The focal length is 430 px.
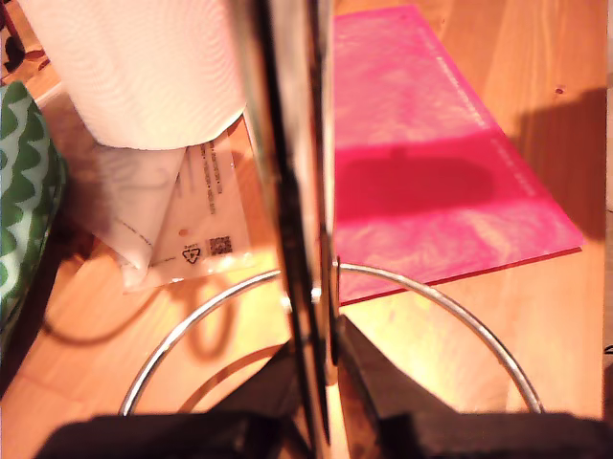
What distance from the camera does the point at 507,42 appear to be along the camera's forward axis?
14.18 inches

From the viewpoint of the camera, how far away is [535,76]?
33.5 centimetres

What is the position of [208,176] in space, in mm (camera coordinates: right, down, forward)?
(-67, -38, 278)

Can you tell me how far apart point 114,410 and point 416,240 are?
0.580 feet

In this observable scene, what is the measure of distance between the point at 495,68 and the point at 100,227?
307 mm

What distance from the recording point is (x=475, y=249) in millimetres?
247

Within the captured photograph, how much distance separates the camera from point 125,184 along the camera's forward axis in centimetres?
27.1

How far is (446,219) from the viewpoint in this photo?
0.258m

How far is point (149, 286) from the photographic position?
0.769 feet

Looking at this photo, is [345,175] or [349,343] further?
[345,175]

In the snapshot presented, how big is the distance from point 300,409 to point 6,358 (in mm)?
193

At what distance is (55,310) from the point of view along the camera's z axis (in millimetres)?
227

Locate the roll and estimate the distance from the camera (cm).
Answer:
(135, 67), 23.2 cm

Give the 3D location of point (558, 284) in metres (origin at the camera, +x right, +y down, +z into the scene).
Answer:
(0.134, 0.027, 0.237)

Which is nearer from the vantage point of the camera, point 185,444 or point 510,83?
point 185,444

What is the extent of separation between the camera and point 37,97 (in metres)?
0.320

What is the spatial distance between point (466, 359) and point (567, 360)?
1.93 inches

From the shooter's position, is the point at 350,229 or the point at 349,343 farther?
the point at 350,229
